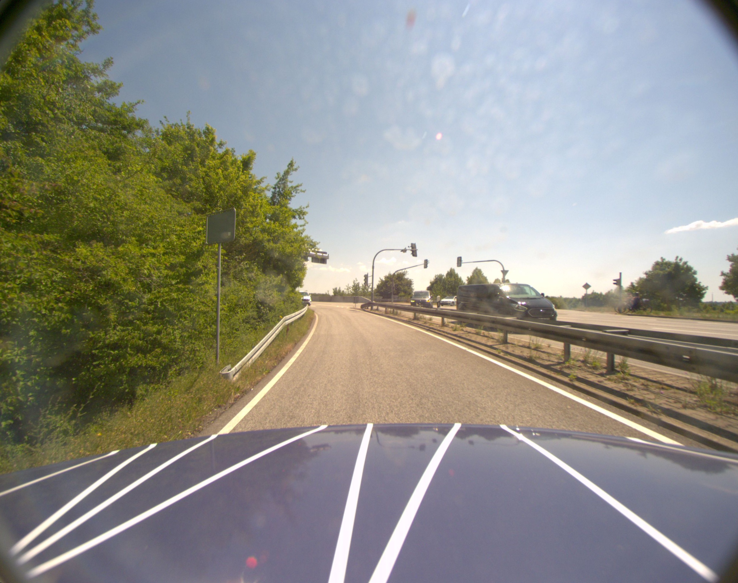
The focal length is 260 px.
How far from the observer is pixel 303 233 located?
1518cm

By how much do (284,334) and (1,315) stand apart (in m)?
6.03

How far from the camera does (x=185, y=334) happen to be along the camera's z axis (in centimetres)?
484

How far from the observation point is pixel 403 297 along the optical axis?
164ft

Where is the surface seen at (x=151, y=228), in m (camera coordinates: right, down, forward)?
(-3.52, -1.06, 4.16)

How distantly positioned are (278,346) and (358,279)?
1808 inches

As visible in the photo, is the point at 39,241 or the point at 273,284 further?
the point at 273,284

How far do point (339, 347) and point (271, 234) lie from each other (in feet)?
27.0

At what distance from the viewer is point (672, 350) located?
12.9ft

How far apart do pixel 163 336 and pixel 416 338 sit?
7281 mm

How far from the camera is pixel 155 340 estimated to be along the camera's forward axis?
3874 mm

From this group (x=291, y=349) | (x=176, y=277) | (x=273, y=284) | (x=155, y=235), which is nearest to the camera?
(x=155, y=235)

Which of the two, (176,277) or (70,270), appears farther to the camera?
(176,277)

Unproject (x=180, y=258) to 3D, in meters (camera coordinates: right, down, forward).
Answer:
(-4.20, -0.78, 5.74)

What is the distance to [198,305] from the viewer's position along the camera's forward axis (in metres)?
6.01

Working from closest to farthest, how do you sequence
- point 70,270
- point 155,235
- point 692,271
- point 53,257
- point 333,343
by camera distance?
point 70,270
point 53,257
point 155,235
point 333,343
point 692,271

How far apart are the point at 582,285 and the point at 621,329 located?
2345 cm

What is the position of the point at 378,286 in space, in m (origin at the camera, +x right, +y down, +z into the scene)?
(1.61, -1.65, 54.31)

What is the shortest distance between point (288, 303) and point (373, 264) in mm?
10795

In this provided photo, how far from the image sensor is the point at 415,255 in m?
25.2

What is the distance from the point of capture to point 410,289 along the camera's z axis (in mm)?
52717

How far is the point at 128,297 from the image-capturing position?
348 centimetres

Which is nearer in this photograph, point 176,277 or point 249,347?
point 176,277
